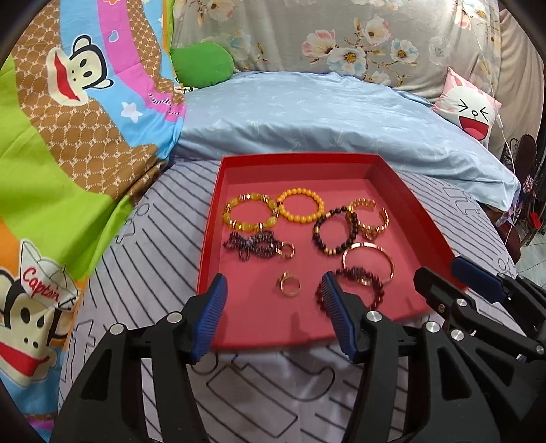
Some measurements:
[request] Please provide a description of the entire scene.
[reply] A shallow red tray holding several bracelets and rings rests on a striped fabric surface, with the black fingers of a gripper in the foreground. A brightly coloured cloth with cartoon figures lies on the left. Light blue fabric, a green cushion, a pale cushion with an animal face and a floral curtain are visible in the background.
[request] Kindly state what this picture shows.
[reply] The picture shows a black gripper positioned in front of a red tray containing assorted jewellery, set on striped fabric.
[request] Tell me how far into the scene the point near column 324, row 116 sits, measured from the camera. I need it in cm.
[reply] 44.5 cm
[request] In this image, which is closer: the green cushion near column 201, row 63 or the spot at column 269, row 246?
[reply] The spot at column 269, row 246
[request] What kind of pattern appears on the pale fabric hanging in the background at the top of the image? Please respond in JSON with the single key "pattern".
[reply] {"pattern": "floral"}
